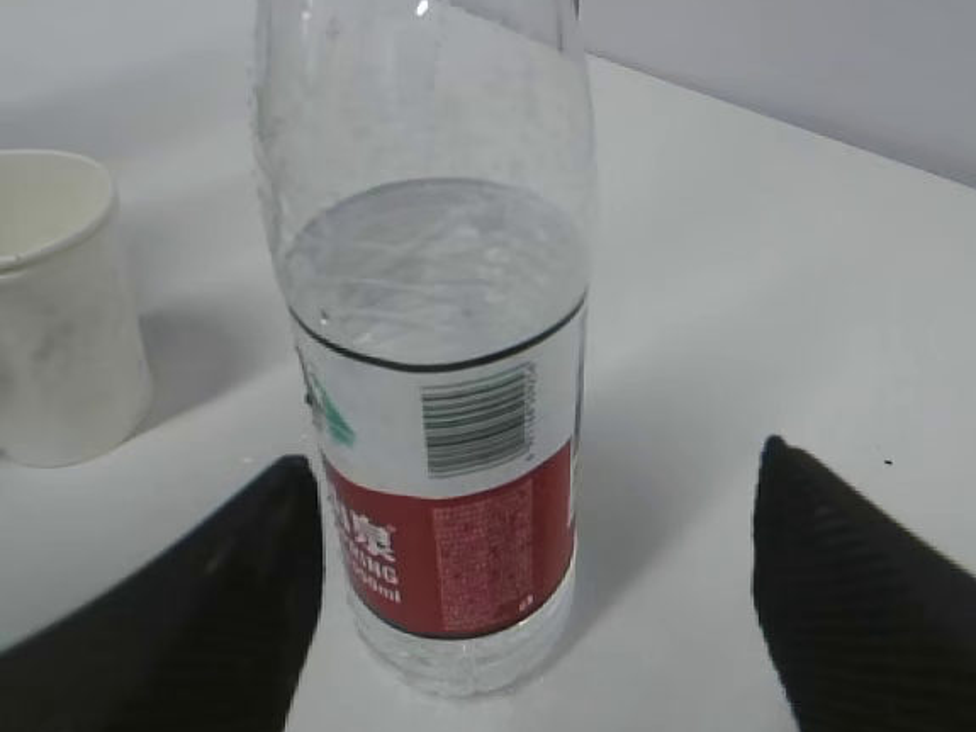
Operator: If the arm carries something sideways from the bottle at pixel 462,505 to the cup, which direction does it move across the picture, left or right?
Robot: left
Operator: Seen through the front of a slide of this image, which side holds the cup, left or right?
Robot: left
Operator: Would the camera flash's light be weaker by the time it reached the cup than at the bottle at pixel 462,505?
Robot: yes
